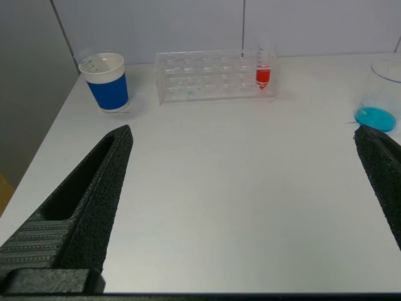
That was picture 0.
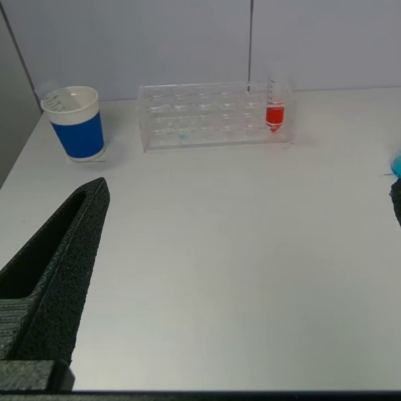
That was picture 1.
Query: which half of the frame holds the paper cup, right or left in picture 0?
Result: left
